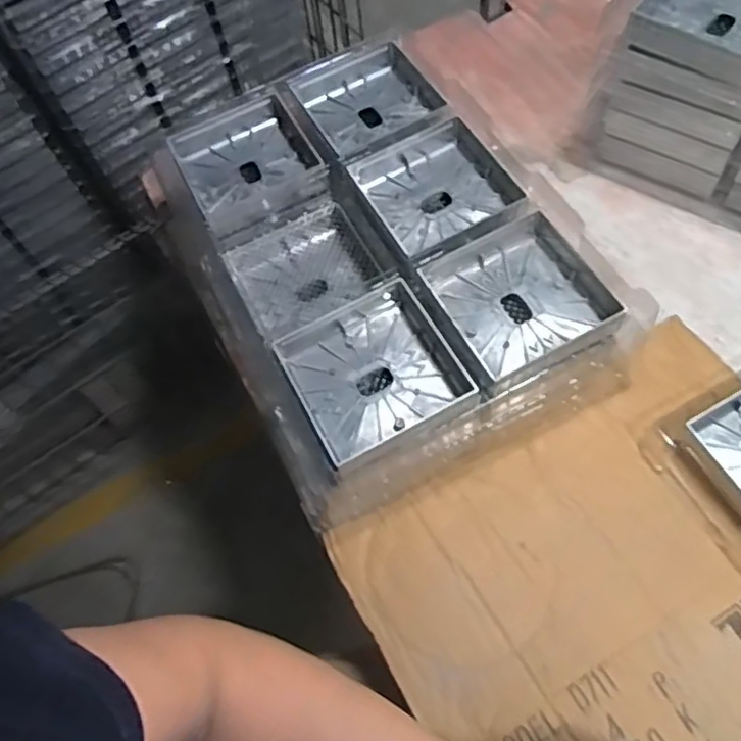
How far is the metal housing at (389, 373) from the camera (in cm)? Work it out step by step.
Edges: (305, 412), (442, 338)
Actual span ≈ 13.6 cm
Span in the image = √((442 − 305)² + (412 − 338)²) = 156 px
Focal length ≈ 670 px
Distance = focal length × actual span ÷ span in the image = 670 × 13.6 ÷ 156 = 58.4 cm
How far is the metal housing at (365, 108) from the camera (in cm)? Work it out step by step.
Edges: (315, 127), (412, 64)
Actual span ≈ 12.7 cm
Span in the image = √((412 − 315)² + (127 − 64)²) = 116 px
Distance = focal length × actual span ÷ span in the image = 670 × 12.7 ÷ 116 = 73.4 cm
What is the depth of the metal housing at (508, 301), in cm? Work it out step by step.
Edges: (479, 378), (620, 302)
Actual span ≈ 14.3 cm
Span in the image = √((620 − 479)² + (378 − 302)²) = 160 px
Distance = focal length × actual span ÷ span in the image = 670 × 14.3 ÷ 160 = 59.9 cm
